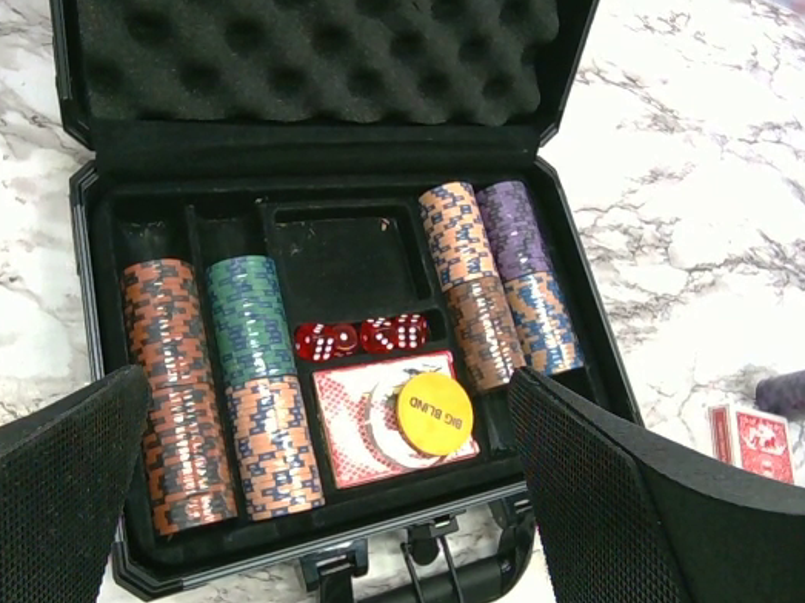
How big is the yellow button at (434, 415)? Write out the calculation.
Real size: about 4.8 cm
Edge pixels: (434, 373), (434, 456)
Size in pixels = 456 - 373 = 83 px
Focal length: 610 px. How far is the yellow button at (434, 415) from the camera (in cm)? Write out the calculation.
Depth = focal length * real size / size in pixels = 610 * 4.8 / 83 = 35.3 cm
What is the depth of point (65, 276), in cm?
33.5
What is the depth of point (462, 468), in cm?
34.6
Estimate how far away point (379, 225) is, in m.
0.414
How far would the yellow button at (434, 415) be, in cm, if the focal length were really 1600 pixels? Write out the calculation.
Depth = focal length * real size / size in pixels = 1600 * 4.8 / 83 = 92.5 cm
